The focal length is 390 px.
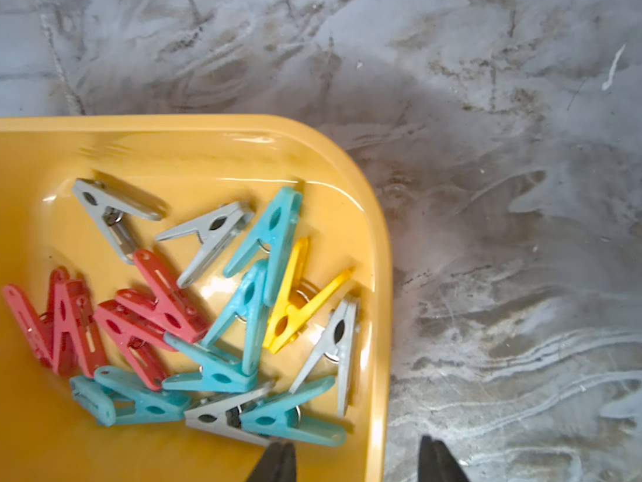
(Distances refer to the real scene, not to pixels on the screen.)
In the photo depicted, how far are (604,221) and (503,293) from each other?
0.051m

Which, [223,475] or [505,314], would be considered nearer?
[505,314]

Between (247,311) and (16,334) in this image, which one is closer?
(247,311)

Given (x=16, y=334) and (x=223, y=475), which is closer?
(x=223, y=475)

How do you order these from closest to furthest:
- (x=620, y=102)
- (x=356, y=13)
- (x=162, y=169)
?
(x=620, y=102) → (x=356, y=13) → (x=162, y=169)

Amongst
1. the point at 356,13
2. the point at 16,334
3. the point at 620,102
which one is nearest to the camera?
the point at 620,102

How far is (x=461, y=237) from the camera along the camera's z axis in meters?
0.181

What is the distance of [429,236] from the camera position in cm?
18.6

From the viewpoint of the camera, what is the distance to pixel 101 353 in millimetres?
254

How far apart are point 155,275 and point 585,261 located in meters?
0.216

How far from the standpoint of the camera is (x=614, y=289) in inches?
6.30

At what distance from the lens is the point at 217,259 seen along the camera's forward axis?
226mm

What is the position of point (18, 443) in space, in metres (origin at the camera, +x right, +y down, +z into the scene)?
(-0.159, 0.100, 0.227)

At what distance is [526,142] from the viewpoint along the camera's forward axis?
0.550 ft

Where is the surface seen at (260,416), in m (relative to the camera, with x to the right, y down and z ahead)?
(-0.031, 0.085, 0.211)

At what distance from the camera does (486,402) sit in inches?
7.18

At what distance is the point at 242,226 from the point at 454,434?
14.6 cm

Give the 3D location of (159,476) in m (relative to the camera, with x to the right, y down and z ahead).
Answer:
(-0.079, 0.109, 0.206)

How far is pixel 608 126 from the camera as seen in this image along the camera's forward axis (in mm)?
156

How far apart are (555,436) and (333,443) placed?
0.346 ft

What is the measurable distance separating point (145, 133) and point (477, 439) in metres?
0.196

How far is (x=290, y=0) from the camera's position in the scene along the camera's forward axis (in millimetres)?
201

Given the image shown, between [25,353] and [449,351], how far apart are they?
253 millimetres
